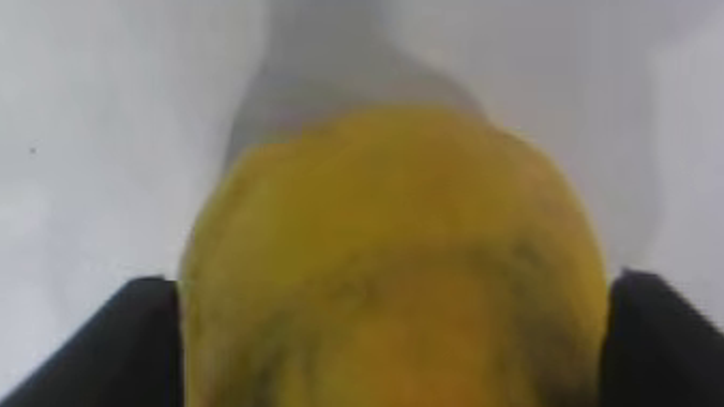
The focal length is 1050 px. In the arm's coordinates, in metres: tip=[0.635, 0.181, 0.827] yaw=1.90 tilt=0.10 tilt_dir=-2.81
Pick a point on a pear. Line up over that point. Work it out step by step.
Pear: pixel (393, 369)
Where the gripper would land: (391, 352)
Error right in the picture ≈ 0.000 m
Error up in the picture ≈ 0.009 m
Picture right, in the arm's axes = (cos(yaw), sin(yaw)) = (cos(1.90), sin(1.90)) = (-0.323, 0.946)
Picture up, in the arm's axes = (-sin(yaw), cos(yaw)) = (-0.946, -0.323)
Move = error right × picture right + error up × picture up = 0.000 × (-0.323, 0.946) + 0.009 × (-0.946, -0.323) = (-0.009, -0.003) m
Goal = tip + move = (0.635, 0.181) + (-0.009, -0.003) = (0.626, 0.178) m
Length of the move = √((-0.009)² + (-0.003)²) = 0.009 m
Lined up before moving (within 0.02 m)? 0.009 < 0.02, so yes
